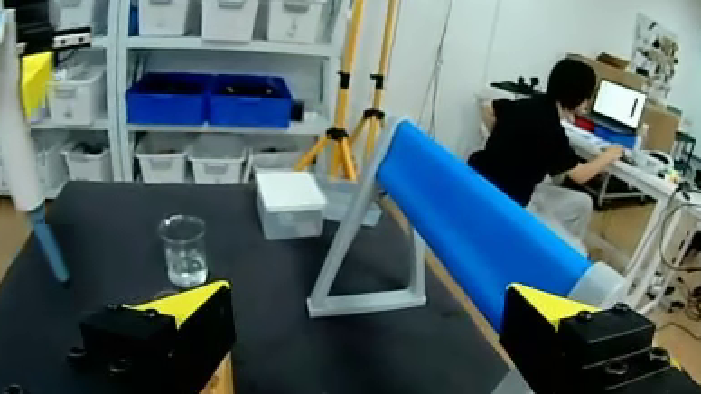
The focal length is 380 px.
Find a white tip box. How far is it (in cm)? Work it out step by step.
Position in the image: (291, 203)
Endpoints: (257, 204), (326, 204)
Size in the image = 326 − 257 = 69 px
Physical size ≈ 11.3 cm
Depth = focal length × physical size ÷ size in the image = 380 × 11.3 ÷ 69 = 62.2 cm
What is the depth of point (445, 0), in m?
2.511
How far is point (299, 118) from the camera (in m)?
2.028
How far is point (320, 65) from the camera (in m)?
2.399
